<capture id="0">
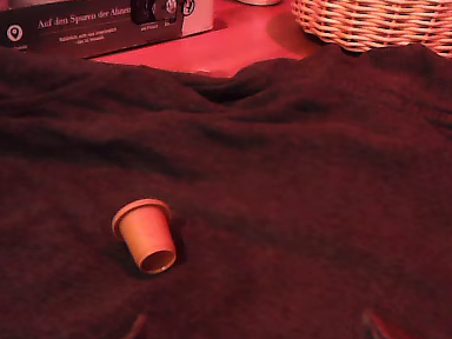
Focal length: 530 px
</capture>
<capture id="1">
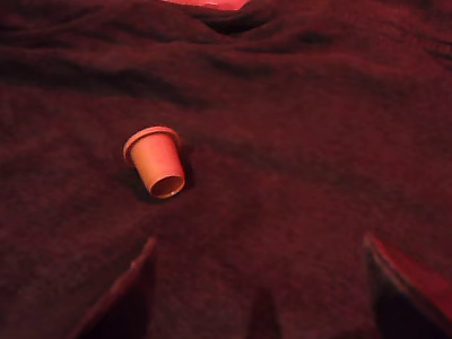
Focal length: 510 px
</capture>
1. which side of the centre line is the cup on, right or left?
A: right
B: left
B
